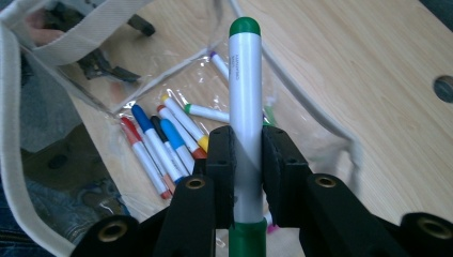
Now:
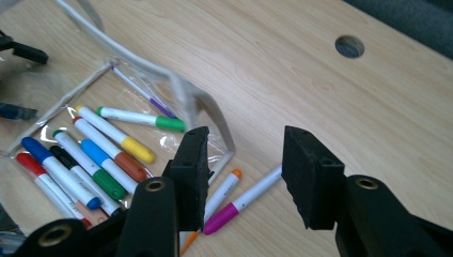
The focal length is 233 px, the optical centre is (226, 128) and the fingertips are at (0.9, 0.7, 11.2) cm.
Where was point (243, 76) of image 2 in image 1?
[331, 94]
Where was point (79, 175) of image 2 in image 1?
[171, 150]
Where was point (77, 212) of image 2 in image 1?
[162, 183]
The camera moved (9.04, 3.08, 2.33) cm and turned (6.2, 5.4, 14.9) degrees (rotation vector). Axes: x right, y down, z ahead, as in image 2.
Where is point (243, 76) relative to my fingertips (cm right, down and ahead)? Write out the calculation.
In image 1: (331, 94)
Lens distortion: small
Corrected for the turn = (331, 94) rotated by (-6.2, -5.4, -14.9) degrees = (296, 98)
Disparity in x = 296 - 243 = 53 px
Pixels from centre = 296 - 226 = 70 px
Depth = (focal length · move right - pixels from centre · move ahead) / disparity = (233 · 9.04 - 70 · 2.33) / 53 = (2106.32 - 163.1) / 53 = 1943.22 / 53 = 36.7 cm
Right of the camera = (x - centre x) · depth / focal length = (243 - 226) · 36.7 / 233 = 2.7 cm
Down from the camera = (y - centre y) · depth / focal length = (76 - 128) · 36.7 / 233 = -8.2 cm
From the fingertips = (right, down, depth) - fingertips = (2.7, -8.2, 36.7) - (0.9, 0.7, 11.2) = (1.8, -8.9, 25.5) cm
Between the fingers? no
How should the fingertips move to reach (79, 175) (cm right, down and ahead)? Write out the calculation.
In image 1: (171, 150)
Lens distortion: small
Corrected for the turn = (171, 150) rotated by (-6.2, -5.4, -14.9) degrees = (157, 194)
Disparity in x = 157 - 79 = 78 px
Pixels from centre = 157 - 226 = -69 px
Depth = (focal length · move right - pixels from centre · move ahead) / disparity = (233 · 9.04 - (-69) · 2.33) / 78 = (2106.32 - (-160.77)) / 78 = 2267.09 / 78 = 29.1 cm
Right of the camera = (x - centre x) · depth / focal length = (79 - 226) · 29.1 / 233 = -18.4 cm
Down from the camera = (y - centre y) · depth / focal length = (175 - 128) · 29.1 / 233 = 5.9 cm
From the fingertips = (right, down, depth) - fingertips = (-18.4, 5.9, 29.1) - (0.9, 0.7, 11.2) = (-19.3, 5.2, 17.9) cm
Between the fingers? no
